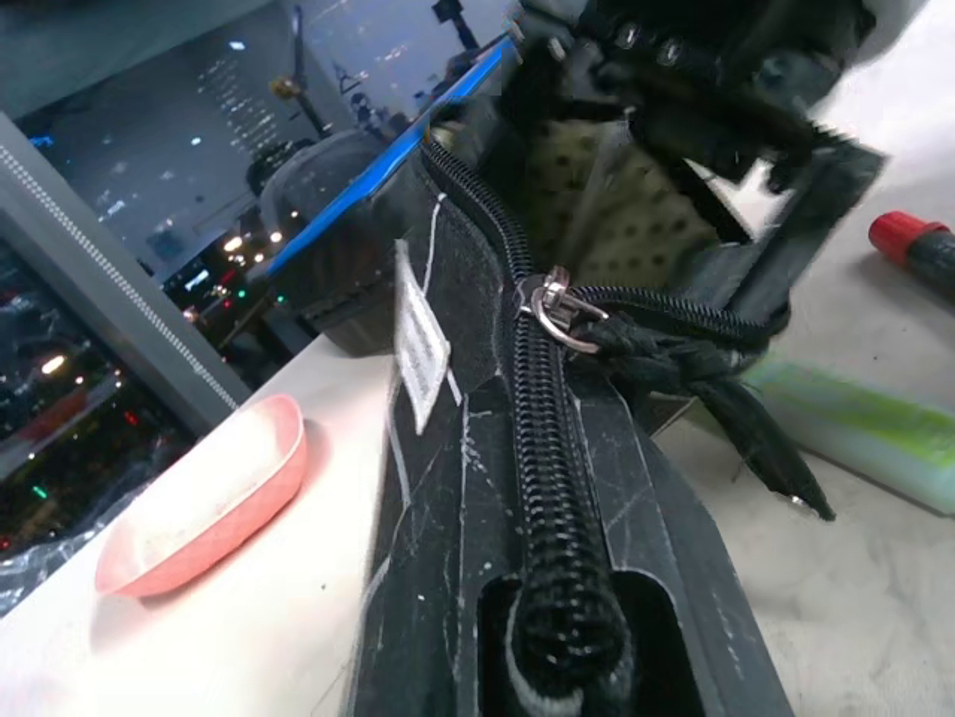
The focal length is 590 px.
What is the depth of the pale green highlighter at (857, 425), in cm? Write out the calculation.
Actual span ≈ 2.5 cm
Endpoints: (839, 465), (874, 389)
Apparent span = √((874 - 839)² + (465 - 389)²) = 84 px
Depth = focal length · actual span / apparent span = 590 · 2.5 / 84 = 17.6 cm
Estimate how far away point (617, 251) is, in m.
0.160
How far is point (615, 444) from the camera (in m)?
0.071
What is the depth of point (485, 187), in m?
0.123
